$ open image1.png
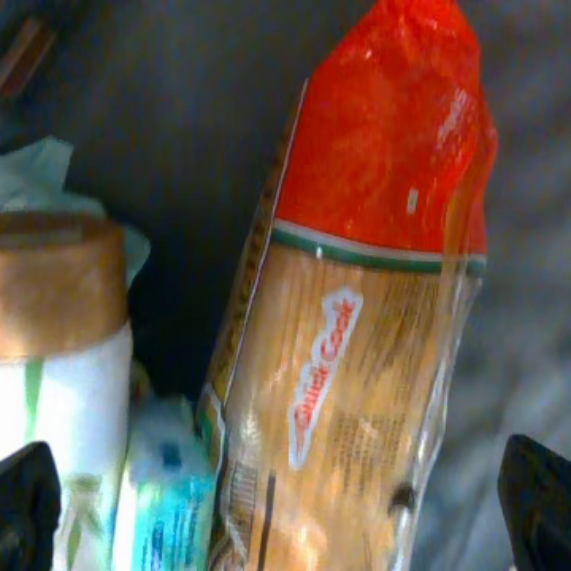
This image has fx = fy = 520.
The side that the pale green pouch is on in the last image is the left.
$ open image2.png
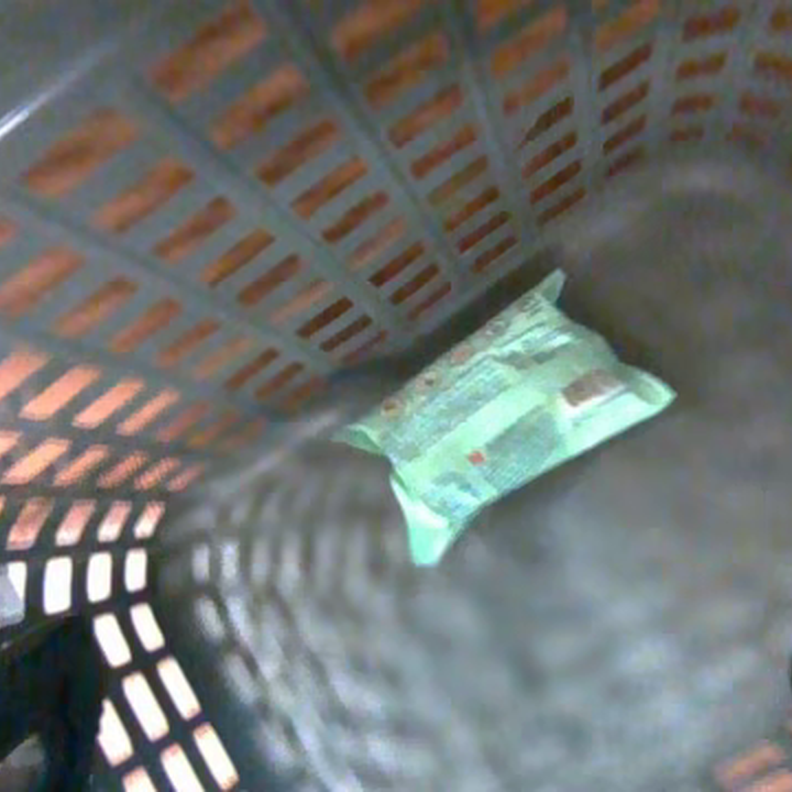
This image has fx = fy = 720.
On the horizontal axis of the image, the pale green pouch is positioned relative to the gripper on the right.
